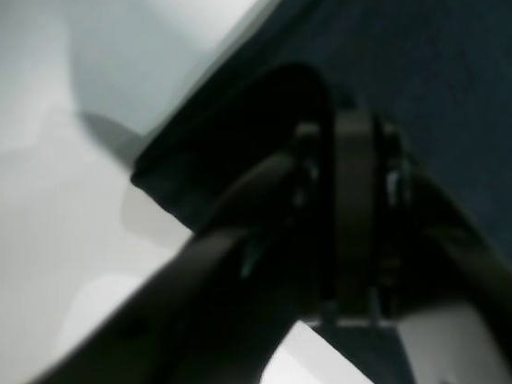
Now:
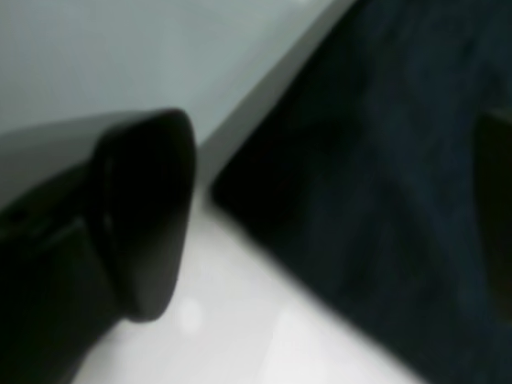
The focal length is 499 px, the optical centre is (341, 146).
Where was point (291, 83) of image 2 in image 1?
[158, 135]
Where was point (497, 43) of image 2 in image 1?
[357, 89]
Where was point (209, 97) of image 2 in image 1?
[86, 150]
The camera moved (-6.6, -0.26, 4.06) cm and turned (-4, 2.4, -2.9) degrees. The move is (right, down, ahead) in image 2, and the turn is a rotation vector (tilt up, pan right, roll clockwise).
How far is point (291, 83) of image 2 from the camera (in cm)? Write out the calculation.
In image 1: (158, 135)
Lens distortion: small
With the camera's turn undone = (158, 135) rotated by (4, -2.4, 2.9) degrees = (135, 90)
Parallax in x = 135 - 291 = -156 px
Pixels from centre = 135 - 341 = -206 px
Depth = (focal length × move right - pixels from centre × move ahead) / parallax = (499 × (-6.6) - (-206) × 4.06) / (-156) = (-3293.4 - (-836.36)) / (-156) = -2457.04 / (-156) = 15.8 cm
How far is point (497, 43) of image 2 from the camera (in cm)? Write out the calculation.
In image 1: (357, 89)
Lens distortion: small
With the camera's turn undone = (357, 89) rotated by (4, -2.4, 2.9) degrees = (340, 54)
Parallax in x = 340 - 497 = -157 px
Pixels from centre = 340 - 341 = -1 px
Depth = (focal length × move right - pixels from centre × move ahead) / parallax = (499 × (-6.6) - (-1) × 4.06) / (-157) = (-3293.4 - (-4.06)) / (-157) = -3289.34 / (-157) = 21.0 cm
